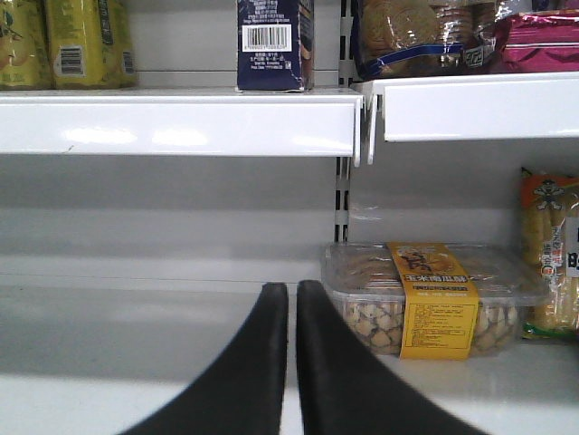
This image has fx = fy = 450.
Operator: what move, relative to the hand itself, reaches the biscuit pack located at (274, 27)
Robot: Getting the fingertips onto the biscuit pack located at (274, 27) requires moving 0.3 in left, 2.9 in up and 7.9 in forward.
